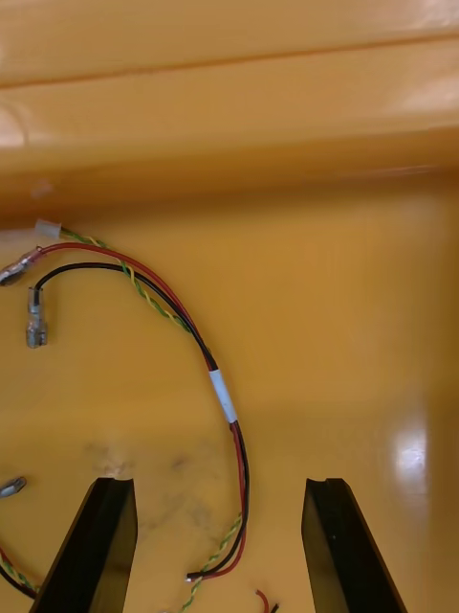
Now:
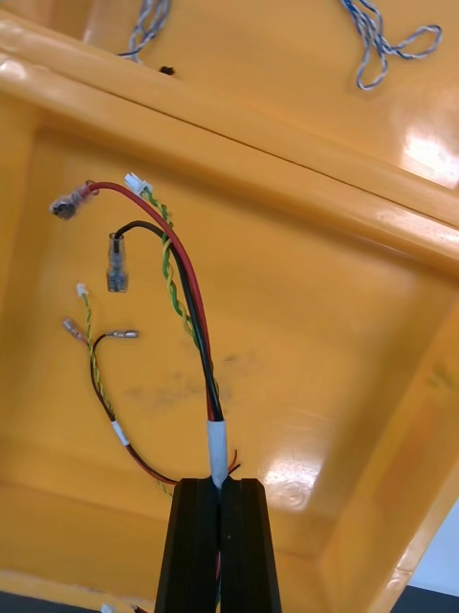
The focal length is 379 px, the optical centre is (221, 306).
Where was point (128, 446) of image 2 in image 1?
out of view
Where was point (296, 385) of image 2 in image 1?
[306, 462]
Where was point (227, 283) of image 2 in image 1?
[110, 356]
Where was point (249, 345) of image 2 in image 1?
[196, 432]
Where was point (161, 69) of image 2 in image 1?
out of view
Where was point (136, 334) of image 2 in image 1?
[18, 485]
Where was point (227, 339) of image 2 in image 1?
[158, 437]
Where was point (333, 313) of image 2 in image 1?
[309, 328]
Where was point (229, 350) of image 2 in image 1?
[171, 451]
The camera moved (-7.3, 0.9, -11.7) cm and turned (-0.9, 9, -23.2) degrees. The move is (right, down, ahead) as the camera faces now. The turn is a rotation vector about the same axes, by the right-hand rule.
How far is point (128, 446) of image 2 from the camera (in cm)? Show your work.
Same point in image 1: out of view, so can't triangulate
Depth by eye ~ 28.5 cm
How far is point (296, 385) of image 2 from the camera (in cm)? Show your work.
Same point in image 1: (306, 462)
Lens distortion: small
With the camera's turn undone = (306, 462) rotated by (0.9, -9, 23.2) degrees = (181, 463)
Disparity in x = 181 - 296 = -115 px
Pixels from centre = 181 - 221 = -40 px
Depth = (focal length * move right - pixels from centre * move ahead) / disparity = (379 * (-7.3) - (-40) * (-11.7)) / (-115) = (-2766.7 - 468) / (-115) = -3234.7 / (-115) = 28.1 cm
